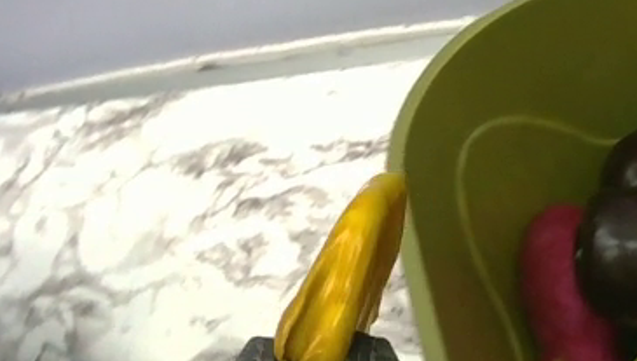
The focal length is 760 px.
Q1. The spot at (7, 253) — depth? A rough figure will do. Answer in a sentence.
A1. I'd say 72 cm.

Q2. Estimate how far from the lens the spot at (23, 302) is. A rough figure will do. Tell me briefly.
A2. Roughly 67 cm from the viewpoint.

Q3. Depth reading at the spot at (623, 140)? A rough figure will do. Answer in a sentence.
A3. Its depth is about 36 cm.

